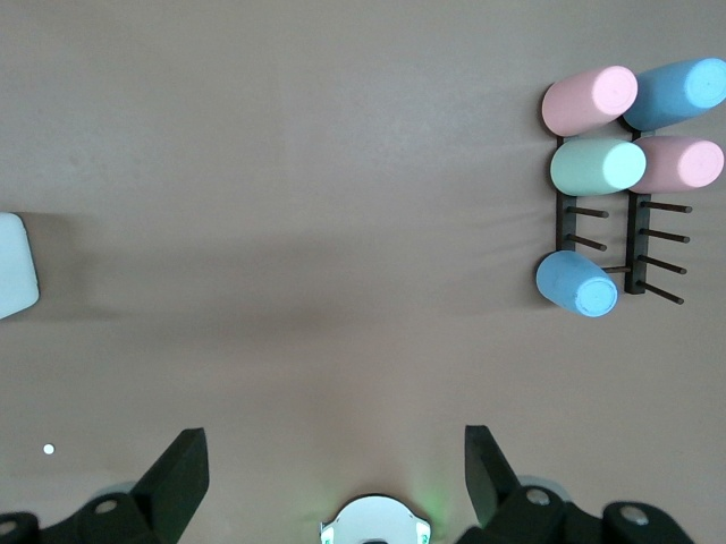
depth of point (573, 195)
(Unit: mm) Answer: Roughly 625 mm from the viewpoint.
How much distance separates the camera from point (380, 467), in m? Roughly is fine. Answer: Approximately 0.74 m.
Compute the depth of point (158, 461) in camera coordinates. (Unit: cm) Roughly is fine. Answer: Maybe 12 cm.
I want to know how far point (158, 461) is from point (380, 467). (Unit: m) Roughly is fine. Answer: Best guess: 0.68 m.
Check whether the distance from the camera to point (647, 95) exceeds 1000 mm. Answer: no
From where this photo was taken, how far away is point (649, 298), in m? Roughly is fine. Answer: Maybe 0.67 m.
